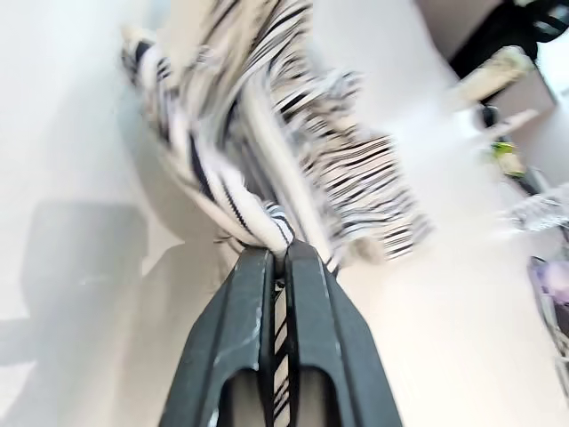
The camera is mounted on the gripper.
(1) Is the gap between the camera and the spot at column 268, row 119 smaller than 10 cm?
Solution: nope
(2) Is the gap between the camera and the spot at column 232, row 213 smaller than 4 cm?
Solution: nope
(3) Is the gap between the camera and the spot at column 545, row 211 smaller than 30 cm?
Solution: nope
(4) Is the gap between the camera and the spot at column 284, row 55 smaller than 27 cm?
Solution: yep
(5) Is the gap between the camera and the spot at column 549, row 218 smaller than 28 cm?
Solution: nope
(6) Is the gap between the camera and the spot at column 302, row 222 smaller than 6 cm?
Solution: nope
